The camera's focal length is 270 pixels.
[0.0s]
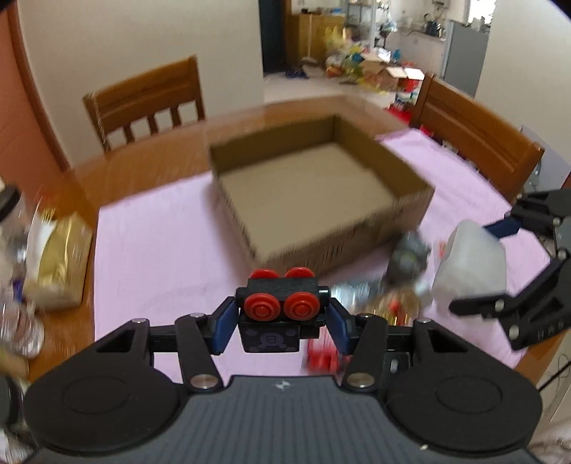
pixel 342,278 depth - 12in
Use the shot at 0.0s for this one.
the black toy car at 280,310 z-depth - 5in
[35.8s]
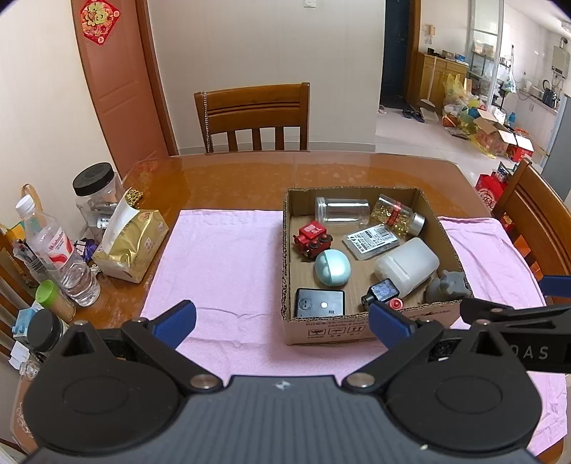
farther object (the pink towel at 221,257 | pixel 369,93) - pixel 369,93
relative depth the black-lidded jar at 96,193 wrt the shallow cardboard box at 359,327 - 4in
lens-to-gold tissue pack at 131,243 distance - 15in
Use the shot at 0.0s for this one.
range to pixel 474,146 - 20in
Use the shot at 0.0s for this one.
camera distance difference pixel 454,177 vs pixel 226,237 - 3in
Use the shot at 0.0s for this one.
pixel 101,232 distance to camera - 14in
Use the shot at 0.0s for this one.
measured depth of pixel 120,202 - 16in
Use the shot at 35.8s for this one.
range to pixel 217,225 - 19in
